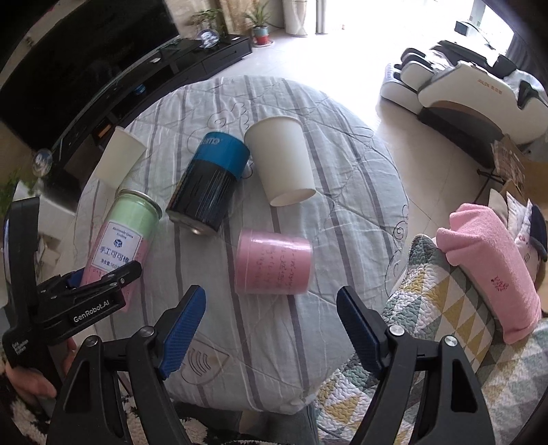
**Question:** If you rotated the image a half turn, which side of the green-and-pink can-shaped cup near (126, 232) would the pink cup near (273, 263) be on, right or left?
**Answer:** left

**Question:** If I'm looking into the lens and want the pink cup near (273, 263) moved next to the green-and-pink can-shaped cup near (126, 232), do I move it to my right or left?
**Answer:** right

